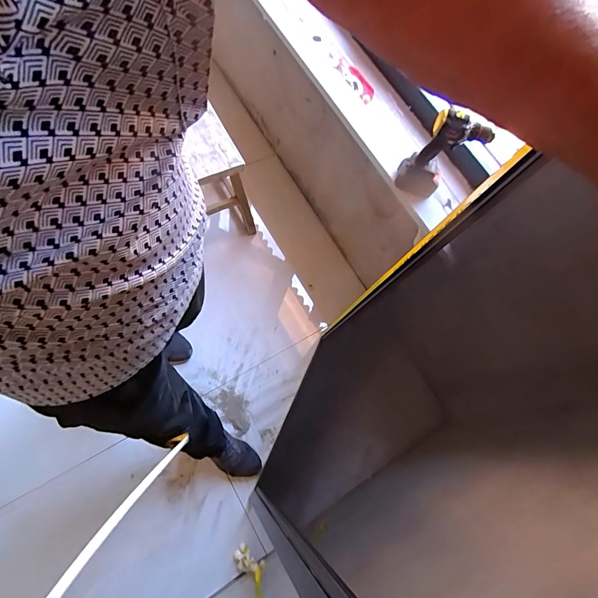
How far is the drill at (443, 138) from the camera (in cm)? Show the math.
Edges: (396, 186), (472, 119)
Real size ≈ 25.6 cm
Size in the image = √((472 - 396)² + (186 - 119)²) = 101 px
Focal length ≈ 370 px
Distance from the camera = focal length × real size / size in the image = 370 × 25.6 / 101 = 93.8 cm
